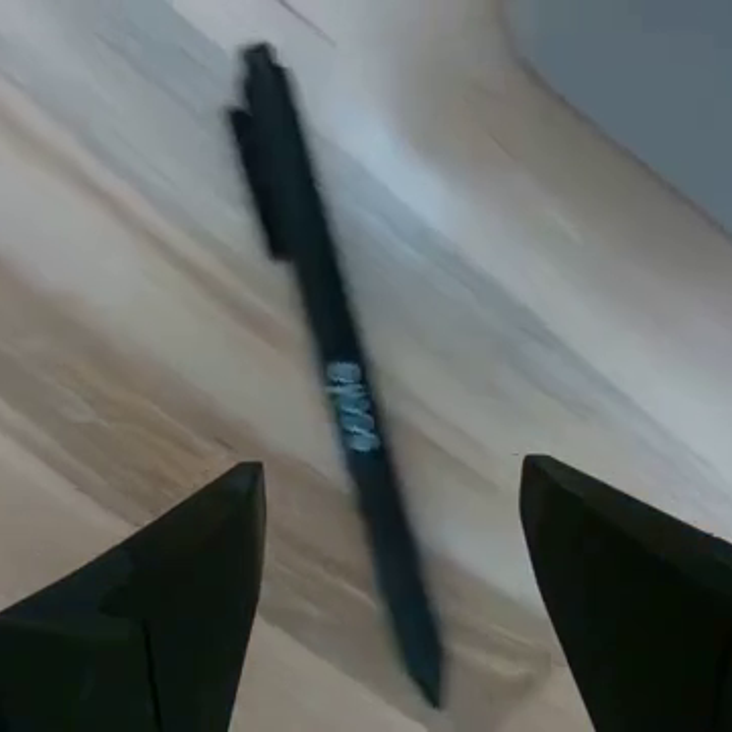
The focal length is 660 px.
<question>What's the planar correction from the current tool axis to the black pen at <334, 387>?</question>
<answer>0.4 in left / 0.3 in up</answer>
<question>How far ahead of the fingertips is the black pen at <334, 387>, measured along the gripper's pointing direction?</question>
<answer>approx. 1.1 in</answer>
